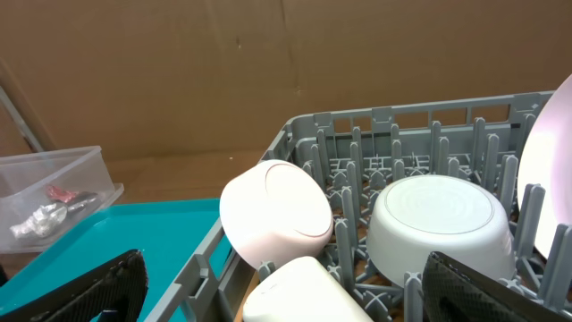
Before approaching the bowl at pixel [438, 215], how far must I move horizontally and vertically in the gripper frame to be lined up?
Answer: right 120 mm and down 61 mm
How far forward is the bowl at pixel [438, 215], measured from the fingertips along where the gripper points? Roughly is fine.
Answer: 116 mm
